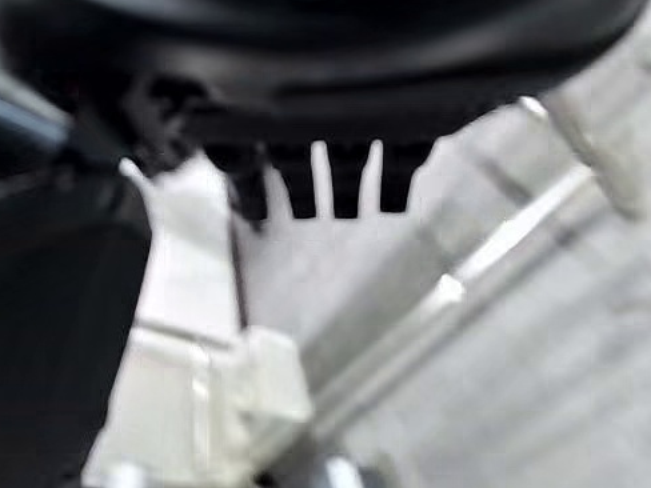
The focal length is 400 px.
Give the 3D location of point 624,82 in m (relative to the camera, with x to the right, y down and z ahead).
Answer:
(0.608, -0.330, 0.799)

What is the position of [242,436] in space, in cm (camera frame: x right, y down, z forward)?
(-22.9, 52.9, 113.2)

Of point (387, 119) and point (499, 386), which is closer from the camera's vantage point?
point (387, 119)

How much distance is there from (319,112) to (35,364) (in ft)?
0.195

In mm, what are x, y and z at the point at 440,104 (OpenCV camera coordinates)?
(18, -22, 62)

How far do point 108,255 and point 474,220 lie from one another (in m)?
1.035

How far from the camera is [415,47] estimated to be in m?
0.051

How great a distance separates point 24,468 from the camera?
7.0cm

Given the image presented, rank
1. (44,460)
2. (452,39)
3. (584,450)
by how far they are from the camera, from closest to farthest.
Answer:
1. (452,39)
2. (44,460)
3. (584,450)

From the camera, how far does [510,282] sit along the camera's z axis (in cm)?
90.5

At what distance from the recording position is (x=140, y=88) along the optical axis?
0.064 m

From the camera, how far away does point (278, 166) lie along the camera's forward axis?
3.97 inches

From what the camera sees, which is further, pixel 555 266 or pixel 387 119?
pixel 555 266

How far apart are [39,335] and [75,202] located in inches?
0.82

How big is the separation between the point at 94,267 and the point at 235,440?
1.199m

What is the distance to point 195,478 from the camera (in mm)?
990

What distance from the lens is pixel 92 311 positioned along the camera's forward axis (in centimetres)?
6.9

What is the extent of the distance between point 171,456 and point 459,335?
75.5 cm

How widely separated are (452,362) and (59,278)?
1021mm

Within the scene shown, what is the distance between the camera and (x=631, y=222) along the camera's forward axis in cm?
72.9

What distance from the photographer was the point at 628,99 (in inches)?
30.87

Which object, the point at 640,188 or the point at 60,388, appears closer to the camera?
the point at 60,388

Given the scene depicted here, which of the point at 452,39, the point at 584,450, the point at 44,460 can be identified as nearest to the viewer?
the point at 452,39
